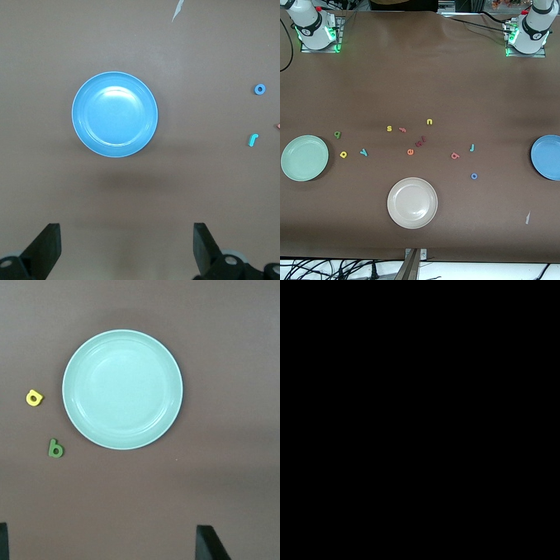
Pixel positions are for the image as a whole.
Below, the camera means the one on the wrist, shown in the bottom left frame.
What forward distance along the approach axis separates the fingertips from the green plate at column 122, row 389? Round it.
0.39 metres.

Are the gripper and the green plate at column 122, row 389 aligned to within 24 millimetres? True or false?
False.

